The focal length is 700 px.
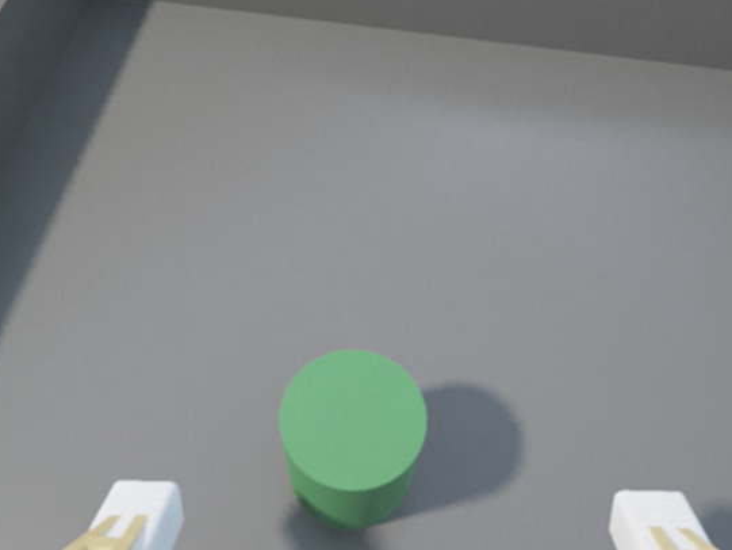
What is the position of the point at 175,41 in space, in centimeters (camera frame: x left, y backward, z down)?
(6.4, -23.4, -7.8)

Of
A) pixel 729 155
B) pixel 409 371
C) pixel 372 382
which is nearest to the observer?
pixel 372 382

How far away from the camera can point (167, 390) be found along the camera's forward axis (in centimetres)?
16.8

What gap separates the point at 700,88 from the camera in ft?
0.76

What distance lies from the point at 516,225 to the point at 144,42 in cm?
13.7

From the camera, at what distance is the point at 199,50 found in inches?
9.12

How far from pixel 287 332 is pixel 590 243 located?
0.09 meters

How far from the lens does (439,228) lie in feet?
0.65

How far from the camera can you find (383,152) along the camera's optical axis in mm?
211

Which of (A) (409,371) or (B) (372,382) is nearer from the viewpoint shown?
(B) (372,382)

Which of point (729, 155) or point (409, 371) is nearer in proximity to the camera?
point (409, 371)

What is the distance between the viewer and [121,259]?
0.615 ft

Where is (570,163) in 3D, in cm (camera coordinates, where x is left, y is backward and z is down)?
(-6.2, -21.2, -3.4)

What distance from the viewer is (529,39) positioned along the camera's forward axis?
0.24 metres

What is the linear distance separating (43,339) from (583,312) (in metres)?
0.14

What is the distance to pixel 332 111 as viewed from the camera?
219 millimetres

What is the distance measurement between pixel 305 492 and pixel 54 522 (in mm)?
58
